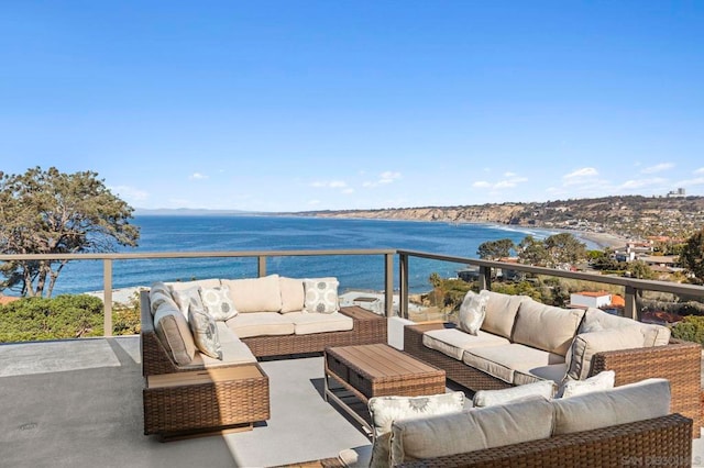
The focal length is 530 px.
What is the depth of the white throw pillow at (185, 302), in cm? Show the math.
Opposite edges: (187, 287), (187, 318)
True size ~ 27.8 cm
Apparent size = 318 - 287 = 31 px
Depth = focal length * true size / apparent size = 530 * 27.8 / 31 = 475.3 cm
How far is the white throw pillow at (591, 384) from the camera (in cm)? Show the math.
Opposite edges: (562, 388), (614, 378)
True size ~ 20.3 cm
Apparent size = sqrt((614 - 562)**2 + (388 - 378)**2) = 53 px
Depth = focal length * true size / apparent size = 530 * 20.3 / 53 = 203.0 cm
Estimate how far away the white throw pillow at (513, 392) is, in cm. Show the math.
Opposite edges: (472, 399), (555, 389)
True size ~ 29.2 cm
Apparent size = sqrt((555 - 472)**2 + (399 - 389)**2) = 84 px
Depth = focal length * true size / apparent size = 530 * 29.2 / 84 = 184.2 cm
